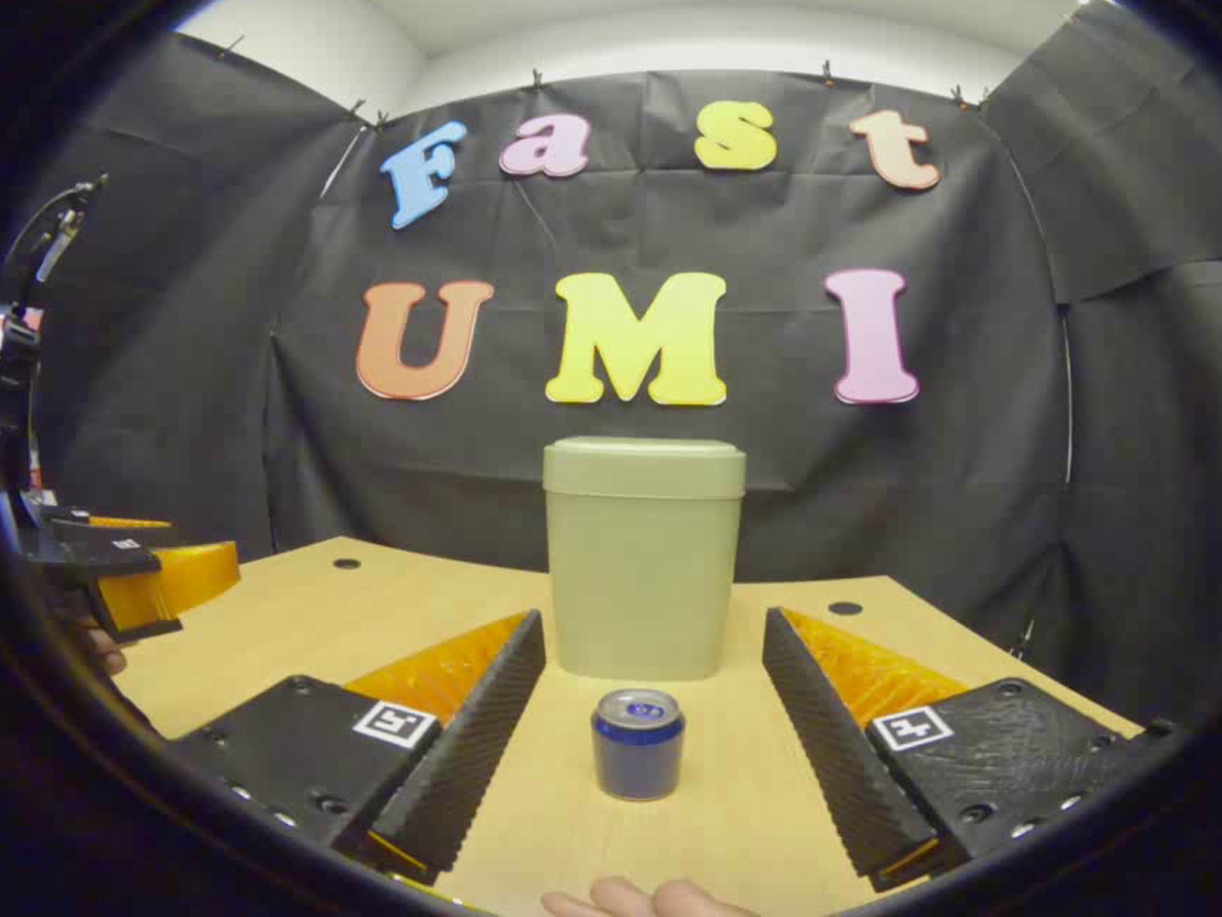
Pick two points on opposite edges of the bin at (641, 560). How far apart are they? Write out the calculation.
Physical span ≈ 18.7 cm
Edges: (548, 556), (734, 562)
Apparent span = √((734 - 548)² + (562 - 556)²) = 186 px
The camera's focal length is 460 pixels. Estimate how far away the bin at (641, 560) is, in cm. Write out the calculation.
Distance from the camera = focal length · physical span / apparent span = 460 · 18.7 / 186 = 46.2 cm
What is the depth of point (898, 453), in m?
0.79
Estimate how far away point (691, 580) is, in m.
0.43
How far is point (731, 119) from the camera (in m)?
0.90
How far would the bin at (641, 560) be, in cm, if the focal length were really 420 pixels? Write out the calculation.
Distance from the camera = focal length · physical span / apparent span = 420 · 18.7 / 186 = 42.2 cm
